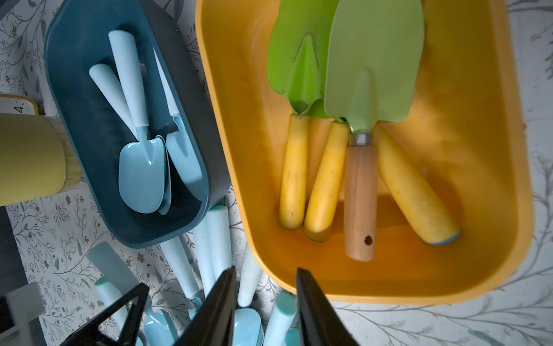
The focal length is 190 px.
How far do the arm's fingertips sit from the wooden handle located at x=361, y=156?
Distance from the claw tips to the wooden handle located at x=361, y=156 is estimated at 4.0 inches.
To line the hand up with the orange box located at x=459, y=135, how far left or right, and how far up or down?
Depth aside, aligning with the orange box needs a move of 5.0 inches to the right and 2.0 inches up.
how far do the fingers have to go forward to get to the orange box
Only counting the approach direction, the orange box is forward of the fingertip plane by 2.5 inches.
Say how far the tool tip is from the yellow handle located at x=323, y=199.
Measured at the fingertips, my distance to the yellow handle located at x=323, y=199 is 3.5 inches.
